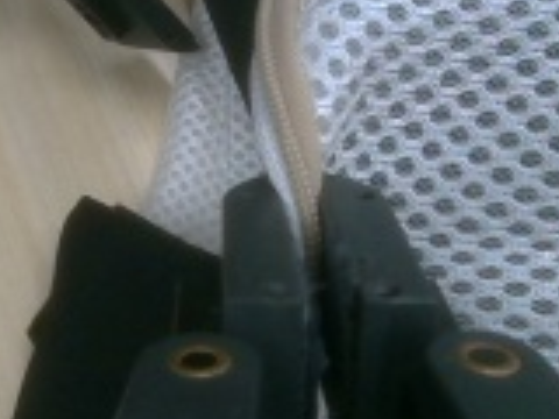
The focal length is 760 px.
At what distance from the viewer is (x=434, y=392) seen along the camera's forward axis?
0.07 meters

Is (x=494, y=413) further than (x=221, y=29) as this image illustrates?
No

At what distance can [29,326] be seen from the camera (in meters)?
0.20

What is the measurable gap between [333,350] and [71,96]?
15.8cm

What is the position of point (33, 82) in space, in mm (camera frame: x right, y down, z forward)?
(-73, -38, 218)

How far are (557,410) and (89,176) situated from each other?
6.64 inches

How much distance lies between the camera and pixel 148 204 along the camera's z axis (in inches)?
8.24

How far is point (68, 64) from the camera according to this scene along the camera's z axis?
8.71 inches

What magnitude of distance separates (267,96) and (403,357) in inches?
2.12

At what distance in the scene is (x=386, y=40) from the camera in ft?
0.49

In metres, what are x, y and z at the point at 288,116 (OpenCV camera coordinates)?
(0.001, -0.014, 0.114)

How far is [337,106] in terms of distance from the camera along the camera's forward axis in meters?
0.14

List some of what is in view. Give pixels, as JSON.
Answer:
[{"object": "black garment", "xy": [96, 291]}]

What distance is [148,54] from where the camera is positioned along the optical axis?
0.23 metres

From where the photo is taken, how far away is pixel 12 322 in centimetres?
19.8

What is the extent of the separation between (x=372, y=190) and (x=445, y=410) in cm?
4.5
